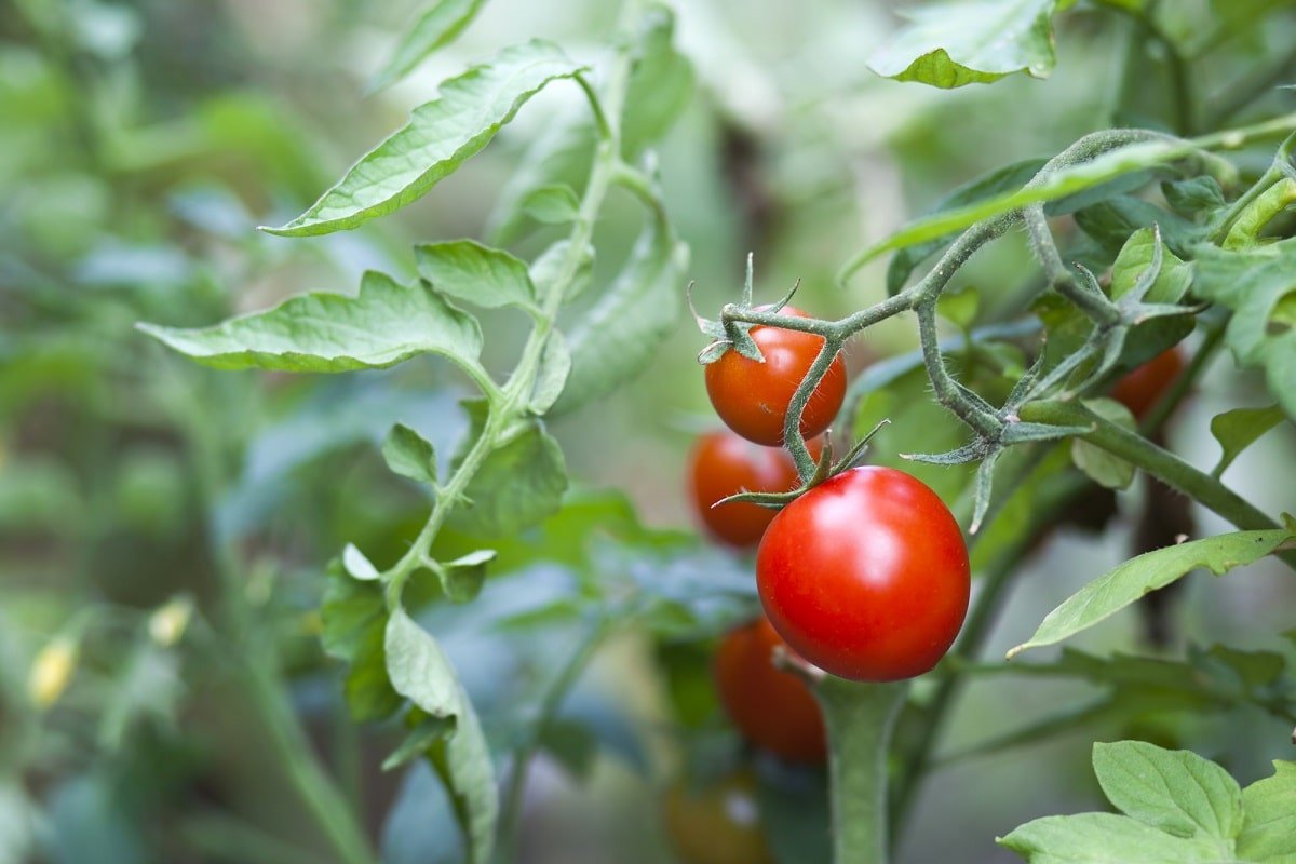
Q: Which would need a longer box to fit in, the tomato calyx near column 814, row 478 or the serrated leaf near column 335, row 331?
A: serrated leaf
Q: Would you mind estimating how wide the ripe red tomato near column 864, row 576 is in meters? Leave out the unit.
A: 0.032
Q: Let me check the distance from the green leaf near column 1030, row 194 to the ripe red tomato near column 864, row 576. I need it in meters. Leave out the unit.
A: 0.065
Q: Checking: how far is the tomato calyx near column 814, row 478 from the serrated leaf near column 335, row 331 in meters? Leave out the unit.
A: 0.080
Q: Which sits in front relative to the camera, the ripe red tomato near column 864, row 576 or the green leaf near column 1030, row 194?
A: green leaf
